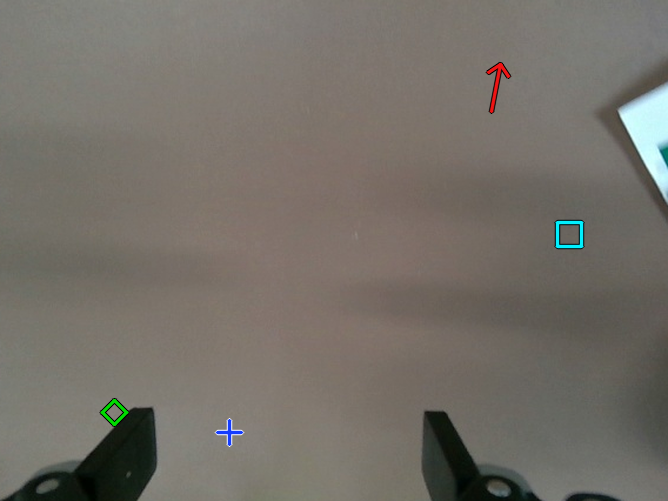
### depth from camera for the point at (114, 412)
46.2cm.

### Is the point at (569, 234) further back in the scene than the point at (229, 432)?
No.

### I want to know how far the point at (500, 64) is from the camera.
32.5cm.

